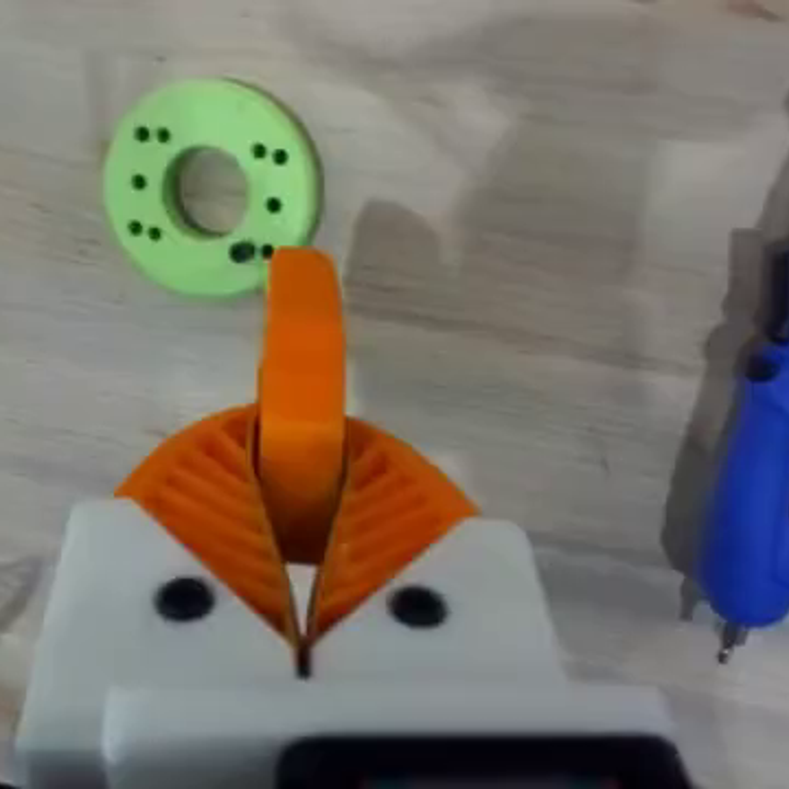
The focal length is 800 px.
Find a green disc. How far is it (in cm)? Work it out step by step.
Pixel: (207, 112)
Endpoints: (211, 79), (211, 294)
Span in the image = 294 - 79 = 215 px
Physical span ≈ 8.5 cm
Distance = focal length × physical span / span in the image = 800 × 8.5 / 215 = 31.6 cm
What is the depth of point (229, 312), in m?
0.362
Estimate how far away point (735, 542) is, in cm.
31.3
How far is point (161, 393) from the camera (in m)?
0.379
